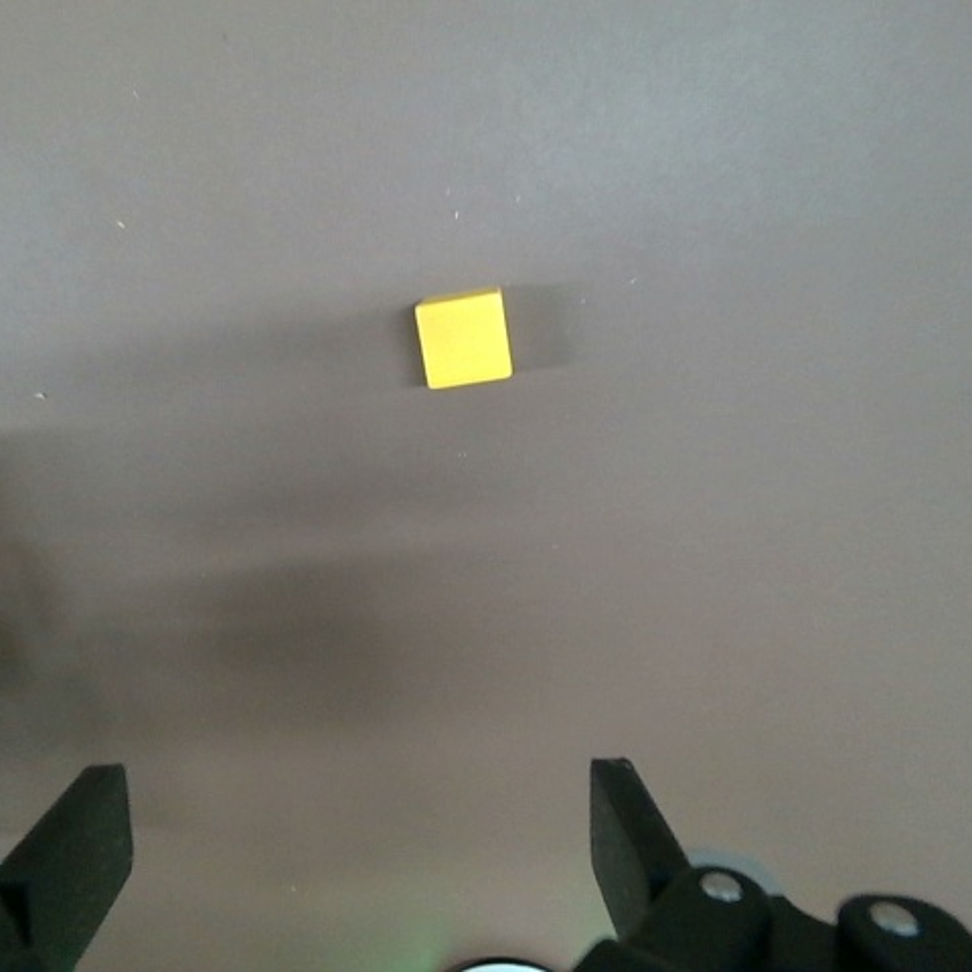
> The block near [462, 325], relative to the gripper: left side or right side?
right
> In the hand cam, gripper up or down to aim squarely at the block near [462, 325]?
up
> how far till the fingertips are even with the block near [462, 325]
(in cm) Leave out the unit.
30.9
